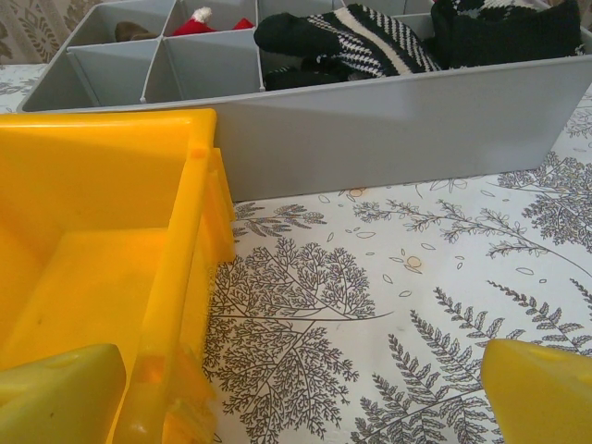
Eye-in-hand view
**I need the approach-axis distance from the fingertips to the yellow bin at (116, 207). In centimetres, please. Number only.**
12

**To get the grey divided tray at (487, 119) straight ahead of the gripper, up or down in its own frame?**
up

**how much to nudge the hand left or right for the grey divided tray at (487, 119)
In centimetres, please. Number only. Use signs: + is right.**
11

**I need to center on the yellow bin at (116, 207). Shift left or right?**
left

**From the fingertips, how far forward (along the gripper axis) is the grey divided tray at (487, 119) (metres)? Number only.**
0.14

